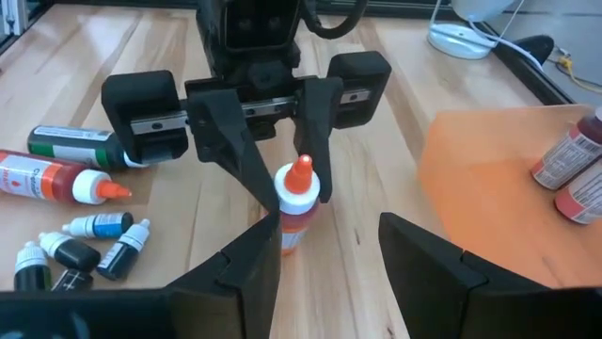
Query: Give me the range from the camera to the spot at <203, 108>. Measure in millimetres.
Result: About 177 mm.
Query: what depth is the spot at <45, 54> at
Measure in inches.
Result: About 15.8 in.
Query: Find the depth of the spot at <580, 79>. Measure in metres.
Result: About 2.180 m.
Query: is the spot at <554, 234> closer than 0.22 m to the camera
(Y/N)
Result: N.
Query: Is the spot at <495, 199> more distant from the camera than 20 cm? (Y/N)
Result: Y.
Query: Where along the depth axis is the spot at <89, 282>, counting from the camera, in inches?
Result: About 8.3 in.
